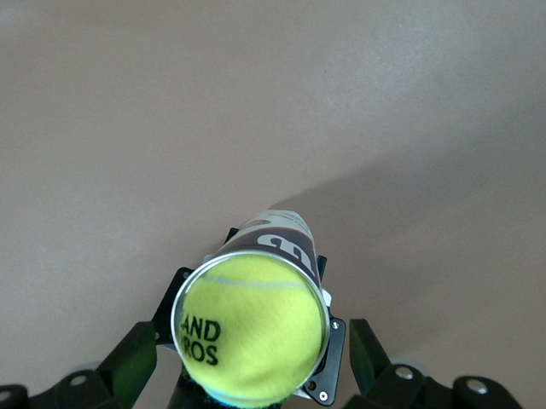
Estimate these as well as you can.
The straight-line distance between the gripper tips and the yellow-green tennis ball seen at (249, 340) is 2.6 centimetres.
